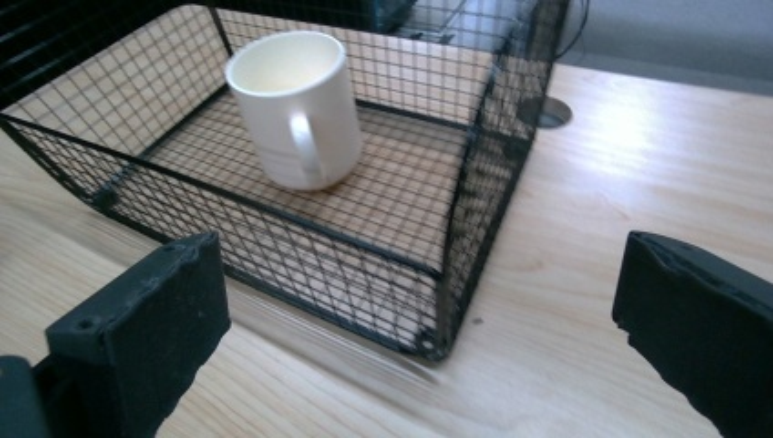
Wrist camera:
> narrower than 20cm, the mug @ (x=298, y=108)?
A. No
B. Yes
B
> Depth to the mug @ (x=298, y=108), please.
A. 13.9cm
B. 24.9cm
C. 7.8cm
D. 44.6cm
B
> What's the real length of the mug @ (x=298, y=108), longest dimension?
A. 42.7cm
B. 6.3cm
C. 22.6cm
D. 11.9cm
D
